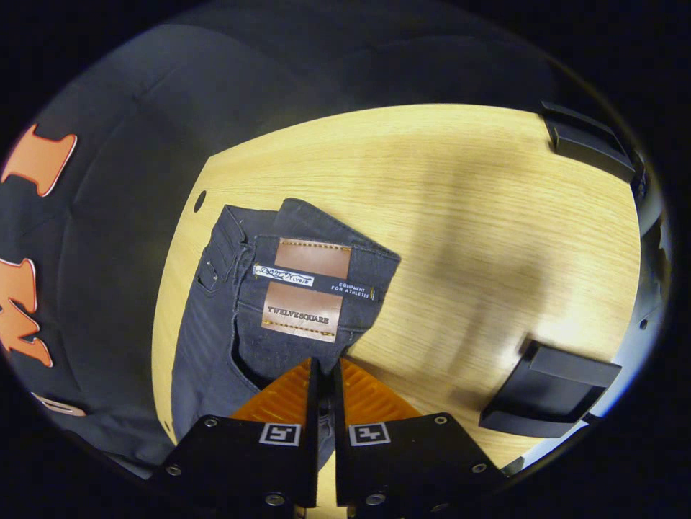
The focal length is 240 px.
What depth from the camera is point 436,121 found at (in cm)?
14.3

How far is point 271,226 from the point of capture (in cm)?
21.1

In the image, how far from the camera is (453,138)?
0.13 m

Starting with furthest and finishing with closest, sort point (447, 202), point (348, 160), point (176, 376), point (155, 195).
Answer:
point (155, 195)
point (176, 376)
point (348, 160)
point (447, 202)

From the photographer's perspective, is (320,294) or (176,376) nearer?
(320,294)

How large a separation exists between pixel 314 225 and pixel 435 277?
9.8 centimetres

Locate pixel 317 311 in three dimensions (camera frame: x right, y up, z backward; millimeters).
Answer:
(-17, -36, -135)

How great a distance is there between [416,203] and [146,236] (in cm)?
61.0

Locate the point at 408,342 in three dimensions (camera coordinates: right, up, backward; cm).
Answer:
(3.7, -5.3, -12.0)

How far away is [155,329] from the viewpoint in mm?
440

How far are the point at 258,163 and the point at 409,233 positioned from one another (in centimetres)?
26.6

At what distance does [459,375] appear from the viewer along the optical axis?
9.8 cm

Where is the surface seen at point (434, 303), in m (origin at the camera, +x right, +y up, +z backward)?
(0.049, -0.027, -0.119)

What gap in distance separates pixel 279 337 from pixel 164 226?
1.805ft

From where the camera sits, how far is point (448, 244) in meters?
0.12

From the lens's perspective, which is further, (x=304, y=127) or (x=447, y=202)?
(x=304, y=127)

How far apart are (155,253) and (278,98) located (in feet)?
1.96

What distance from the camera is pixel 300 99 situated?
51.0 cm

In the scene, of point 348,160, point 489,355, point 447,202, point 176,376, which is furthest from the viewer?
point 176,376

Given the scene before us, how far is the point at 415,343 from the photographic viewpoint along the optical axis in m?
0.12

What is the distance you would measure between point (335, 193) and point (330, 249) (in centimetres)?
6.8

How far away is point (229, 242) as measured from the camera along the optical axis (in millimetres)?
260

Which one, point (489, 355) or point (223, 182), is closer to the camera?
point (489, 355)
